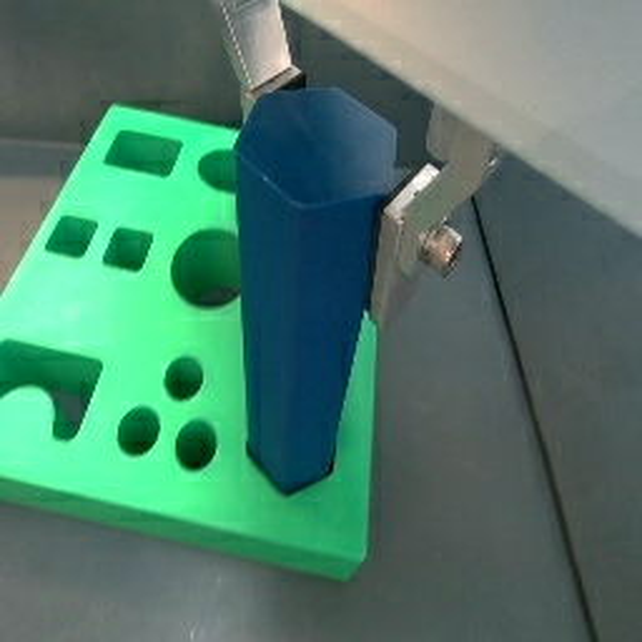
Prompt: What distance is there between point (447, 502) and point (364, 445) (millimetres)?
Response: 83

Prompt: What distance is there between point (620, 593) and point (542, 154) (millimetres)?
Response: 253

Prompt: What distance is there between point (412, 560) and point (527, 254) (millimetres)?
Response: 214

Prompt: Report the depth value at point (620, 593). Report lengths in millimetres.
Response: 225

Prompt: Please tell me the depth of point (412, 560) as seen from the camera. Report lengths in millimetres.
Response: 241

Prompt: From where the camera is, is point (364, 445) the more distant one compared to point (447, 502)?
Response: No.

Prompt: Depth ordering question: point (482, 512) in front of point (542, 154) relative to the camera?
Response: No.

